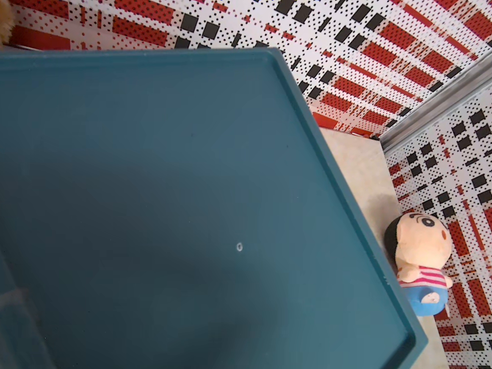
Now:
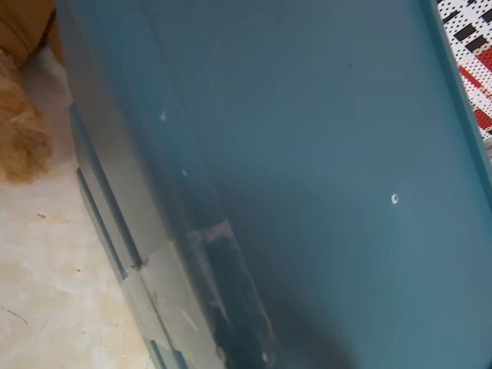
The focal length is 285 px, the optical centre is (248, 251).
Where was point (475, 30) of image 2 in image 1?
[351, 31]
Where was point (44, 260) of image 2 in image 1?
out of view
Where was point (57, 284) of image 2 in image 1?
out of view
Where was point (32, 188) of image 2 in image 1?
out of view
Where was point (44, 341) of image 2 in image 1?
out of view
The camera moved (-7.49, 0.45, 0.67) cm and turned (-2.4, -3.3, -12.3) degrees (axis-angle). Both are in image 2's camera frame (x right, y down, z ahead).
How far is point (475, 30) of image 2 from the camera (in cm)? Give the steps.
Match in image 1: (351, 31)
Lens distortion: small, but non-square pixels can throw off triangulation
Estimated depth ≈ 40.0 cm
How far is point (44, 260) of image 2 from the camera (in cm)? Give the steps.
Match in image 1: out of view, so can't triangulate
Estimated depth ≈ 24.1 cm
